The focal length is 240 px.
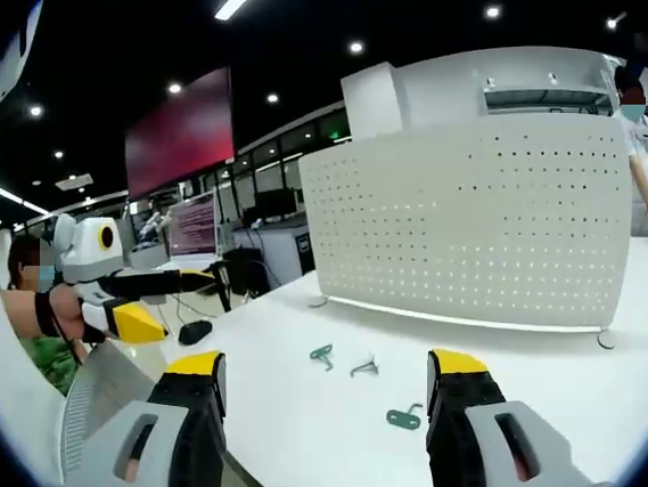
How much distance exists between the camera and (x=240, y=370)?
14.74 inches

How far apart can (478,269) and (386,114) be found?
8.610ft

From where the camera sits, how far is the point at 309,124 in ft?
13.064

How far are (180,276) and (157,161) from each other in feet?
2.373

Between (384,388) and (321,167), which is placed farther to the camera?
(321,167)

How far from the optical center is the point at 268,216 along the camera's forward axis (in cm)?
311.5

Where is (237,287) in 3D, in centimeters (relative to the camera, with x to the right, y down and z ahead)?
(-105.1, 54.1, 276.2)

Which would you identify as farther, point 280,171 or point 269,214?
point 280,171

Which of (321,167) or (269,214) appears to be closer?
(321,167)

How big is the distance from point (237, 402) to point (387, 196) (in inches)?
17.54

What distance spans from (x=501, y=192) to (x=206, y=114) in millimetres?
810

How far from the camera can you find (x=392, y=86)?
2285 millimetres

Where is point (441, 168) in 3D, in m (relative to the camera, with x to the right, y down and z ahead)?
(0.199, -0.128, 0.360)

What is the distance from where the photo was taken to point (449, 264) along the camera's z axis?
39.5 centimetres

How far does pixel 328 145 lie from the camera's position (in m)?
3.843

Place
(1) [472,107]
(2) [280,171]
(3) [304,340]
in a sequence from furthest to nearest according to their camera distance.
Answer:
(2) [280,171] → (1) [472,107] → (3) [304,340]

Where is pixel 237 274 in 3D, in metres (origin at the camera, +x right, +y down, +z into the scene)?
(-1.024, 0.365, 2.710)

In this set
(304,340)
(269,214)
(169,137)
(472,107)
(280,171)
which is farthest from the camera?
(280,171)

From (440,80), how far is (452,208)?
2825 millimetres

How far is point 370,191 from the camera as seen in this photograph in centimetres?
46.7

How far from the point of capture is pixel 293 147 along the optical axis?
4.361m

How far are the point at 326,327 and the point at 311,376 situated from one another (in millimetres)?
155

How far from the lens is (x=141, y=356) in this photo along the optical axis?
403 mm
